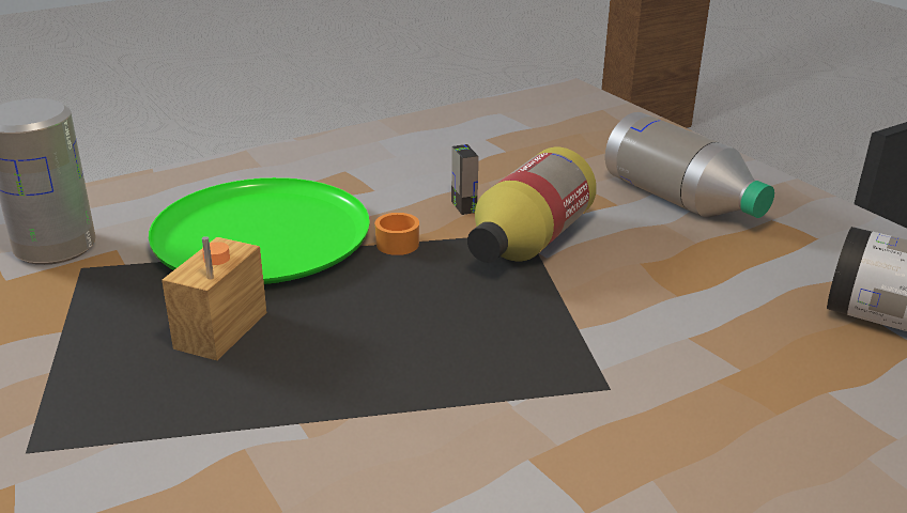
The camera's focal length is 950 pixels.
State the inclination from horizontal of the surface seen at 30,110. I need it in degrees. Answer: 0 degrees
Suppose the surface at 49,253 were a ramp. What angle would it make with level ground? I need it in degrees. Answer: 90 degrees
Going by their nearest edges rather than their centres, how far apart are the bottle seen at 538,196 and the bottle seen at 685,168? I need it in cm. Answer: 6.8 cm
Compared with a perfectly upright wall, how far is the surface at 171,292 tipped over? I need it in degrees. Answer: 0 degrees
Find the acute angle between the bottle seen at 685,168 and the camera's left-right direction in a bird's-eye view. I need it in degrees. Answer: 51 degrees
